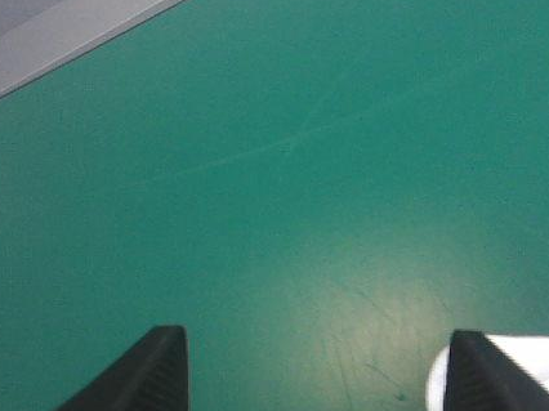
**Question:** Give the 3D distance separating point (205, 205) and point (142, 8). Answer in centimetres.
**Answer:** 25.8

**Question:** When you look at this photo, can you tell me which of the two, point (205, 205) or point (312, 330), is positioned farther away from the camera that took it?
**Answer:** point (205, 205)

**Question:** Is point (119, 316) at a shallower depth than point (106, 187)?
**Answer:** yes

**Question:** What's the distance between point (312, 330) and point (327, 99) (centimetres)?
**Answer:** 14.1

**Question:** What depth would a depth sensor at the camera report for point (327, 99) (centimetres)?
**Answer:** 37.0

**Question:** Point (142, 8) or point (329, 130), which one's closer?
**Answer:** point (329, 130)

